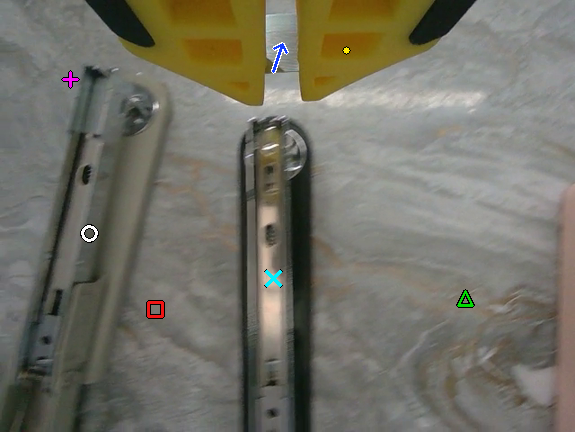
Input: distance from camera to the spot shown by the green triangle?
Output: ~168 mm.
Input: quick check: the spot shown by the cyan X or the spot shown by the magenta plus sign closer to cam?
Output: The spot shown by the cyan X.
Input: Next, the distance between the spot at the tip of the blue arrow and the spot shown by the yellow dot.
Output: ~35 mm.
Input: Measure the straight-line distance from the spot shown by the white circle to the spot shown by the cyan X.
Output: ~85 mm.
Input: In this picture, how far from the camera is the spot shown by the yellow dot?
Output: ~72 mm.
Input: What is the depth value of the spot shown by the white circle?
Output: ~155 mm.
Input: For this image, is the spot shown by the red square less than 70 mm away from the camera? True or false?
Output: False.
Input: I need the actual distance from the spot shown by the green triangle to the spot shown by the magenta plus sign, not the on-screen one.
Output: ~235 mm.
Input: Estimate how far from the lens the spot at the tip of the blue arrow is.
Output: ~100 mm.
